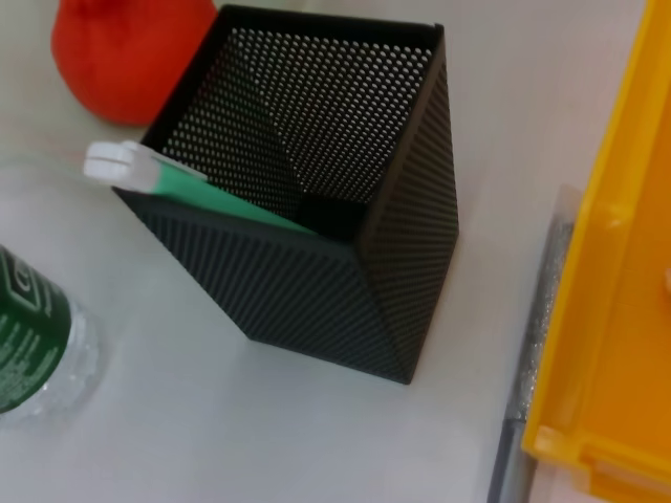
Question: I need to know which of the surface at column 548, row 236 and the surface at column 1, row 279 is farther from the camera.
Answer: the surface at column 548, row 236

Question: Can you tell how far the surface at column 149, row 254 is from the camera? No need to be exact. Spell it out.
Answer: twenty-nine centimetres

Question: Work out how far the surface at column 548, row 236 is from the surface at column 351, row 69. No need to be exact. Spell it out.
Answer: eleven centimetres

Question: Which of the surface at column 351, row 69 and the surface at column 95, row 304 is at the greater distance from the camera?
Answer: the surface at column 95, row 304

Question: How far does the surface at column 271, row 347 lie from the point of view of this shot? No need to be exact. Spell it out.
Answer: twenty-six centimetres

Question: So how far away from us is the surface at column 371, row 167 in this picture? No need to be exact. Spell it out.
Answer: twenty-four centimetres

Question: how far is the surface at column 271, row 347 from the surface at column 149, row 254 in real life
No need to be exact. Spell it out.
Answer: eight centimetres

